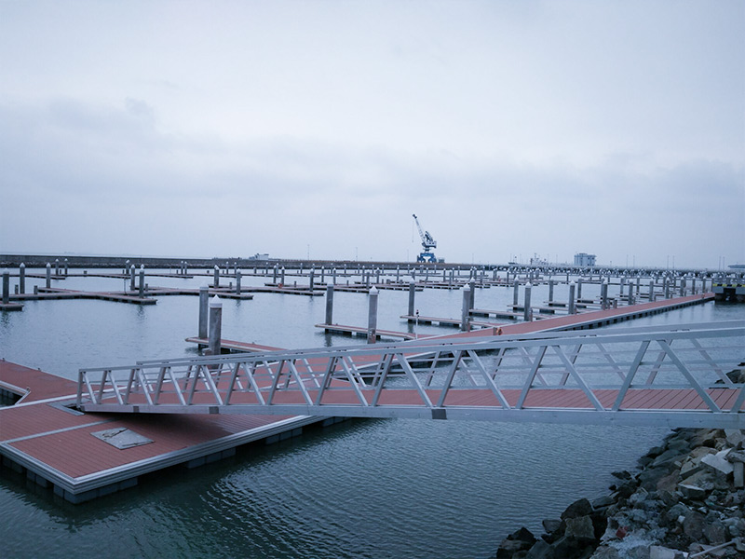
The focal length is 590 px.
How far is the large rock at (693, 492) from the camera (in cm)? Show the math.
Edges: (678, 490), (706, 493)
Actual size ~ 36.4 cm
Size in pixels = sqrt((706 - 678)**2 + (493 - 490)**2) = 28 px
Depth = focal length * actual size / size in pixels = 590 * 36.4 / 28 = 767.0 cm
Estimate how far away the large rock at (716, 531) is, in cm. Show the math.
Edges: (703, 533), (727, 533)
Actual size ~ 26.1 cm
Size in pixels = 727 - 703 = 24 px
Depth = focal length * actual size / size in pixels = 590 * 26.1 / 24 = 641.6 cm
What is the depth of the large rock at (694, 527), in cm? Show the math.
Edges: (694, 511), (694, 540)
Actual size ~ 33.8 cm
Size in pixels = 540 - 511 = 29 px
Depth = focal length * actual size / size in pixels = 590 * 33.8 / 29 = 687.7 cm
